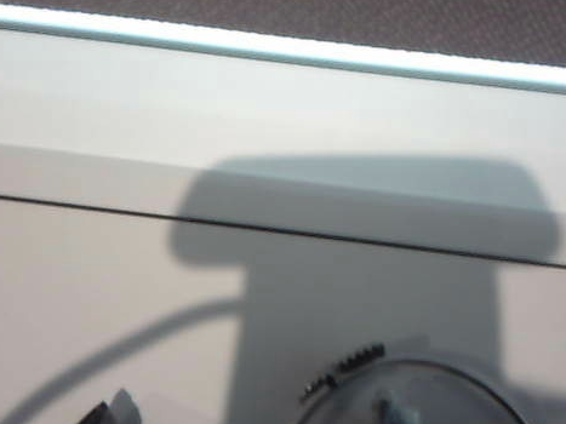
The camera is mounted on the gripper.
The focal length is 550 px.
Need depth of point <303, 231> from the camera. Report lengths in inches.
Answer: roughly 5.1 inches
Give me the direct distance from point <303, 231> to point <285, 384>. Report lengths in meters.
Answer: roughly 0.035 meters
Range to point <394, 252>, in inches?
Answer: roughly 5.0 inches
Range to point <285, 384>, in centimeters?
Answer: roughly 11.4 centimeters
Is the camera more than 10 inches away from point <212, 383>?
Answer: nope
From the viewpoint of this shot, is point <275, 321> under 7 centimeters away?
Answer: nope
